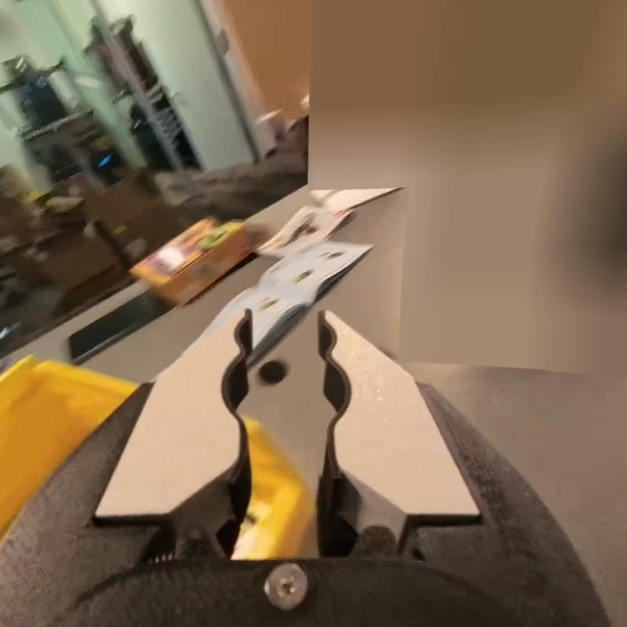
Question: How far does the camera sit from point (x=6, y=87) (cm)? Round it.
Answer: The camera is 413 centimetres from point (x=6, y=87).

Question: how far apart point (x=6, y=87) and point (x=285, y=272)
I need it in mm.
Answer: They're about 5698 millimetres apart.

